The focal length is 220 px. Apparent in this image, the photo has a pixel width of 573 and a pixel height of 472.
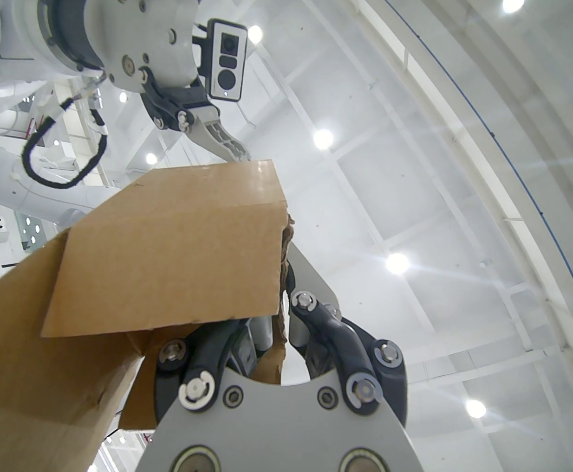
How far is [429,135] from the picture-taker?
13.703ft

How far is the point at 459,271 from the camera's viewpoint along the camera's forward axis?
157.41 inches

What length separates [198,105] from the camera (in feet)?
0.50

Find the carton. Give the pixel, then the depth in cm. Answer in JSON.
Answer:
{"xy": [167, 251], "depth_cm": 6.7}

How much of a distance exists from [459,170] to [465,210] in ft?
2.48

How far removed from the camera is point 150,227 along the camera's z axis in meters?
0.07

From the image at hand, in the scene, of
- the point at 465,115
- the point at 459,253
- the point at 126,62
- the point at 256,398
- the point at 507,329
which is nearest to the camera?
the point at 256,398

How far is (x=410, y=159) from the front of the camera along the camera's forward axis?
169.37 inches

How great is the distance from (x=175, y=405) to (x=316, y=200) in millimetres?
4940

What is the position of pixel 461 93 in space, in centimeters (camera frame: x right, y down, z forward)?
(290.7, -237.8, 360.1)

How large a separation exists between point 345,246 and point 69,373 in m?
4.90

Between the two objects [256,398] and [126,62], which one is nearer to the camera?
[256,398]

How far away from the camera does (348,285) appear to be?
4.75 m

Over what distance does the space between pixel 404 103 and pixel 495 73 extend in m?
1.50

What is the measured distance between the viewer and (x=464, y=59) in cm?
362.2

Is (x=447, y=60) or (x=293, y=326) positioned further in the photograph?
(x=447, y=60)

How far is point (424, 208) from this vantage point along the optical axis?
4.33 metres

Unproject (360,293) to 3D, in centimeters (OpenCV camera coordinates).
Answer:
(155.3, 121.9, 468.6)
